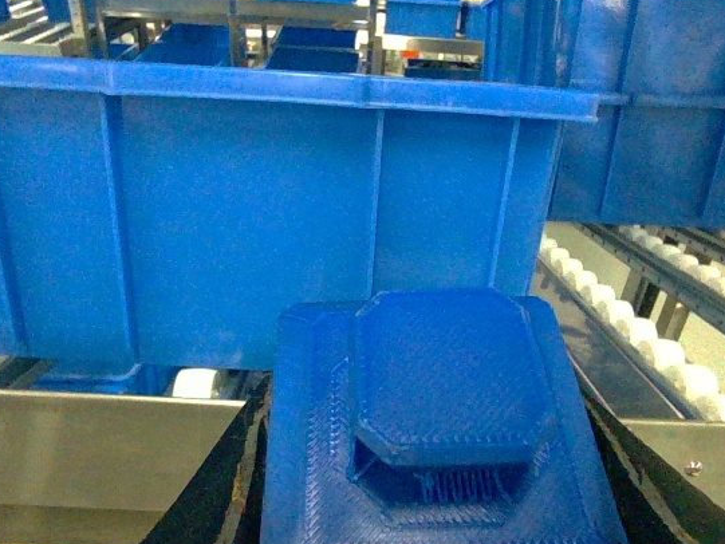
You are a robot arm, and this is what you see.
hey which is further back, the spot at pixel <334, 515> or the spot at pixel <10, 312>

The spot at pixel <10, 312>.

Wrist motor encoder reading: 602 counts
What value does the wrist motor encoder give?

602 counts

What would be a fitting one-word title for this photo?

Conveyor

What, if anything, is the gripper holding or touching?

Unclear, maybe the blue object in front

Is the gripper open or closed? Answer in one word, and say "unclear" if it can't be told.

Unclear

